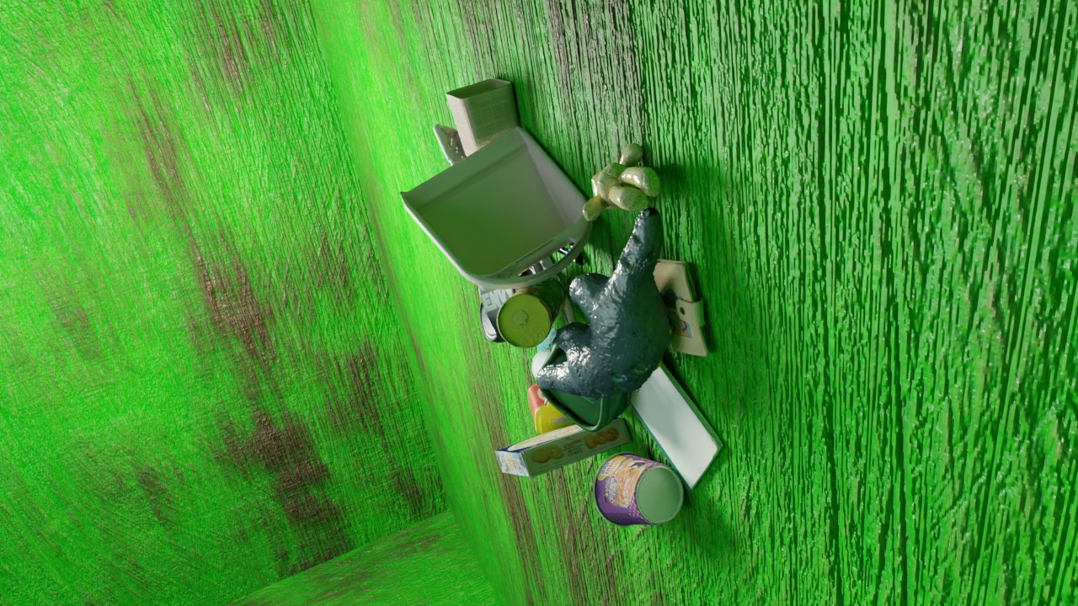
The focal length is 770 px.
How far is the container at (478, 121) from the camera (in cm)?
123.5
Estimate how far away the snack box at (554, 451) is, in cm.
127.4
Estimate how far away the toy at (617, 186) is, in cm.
88.5
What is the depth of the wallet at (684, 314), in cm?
90.5
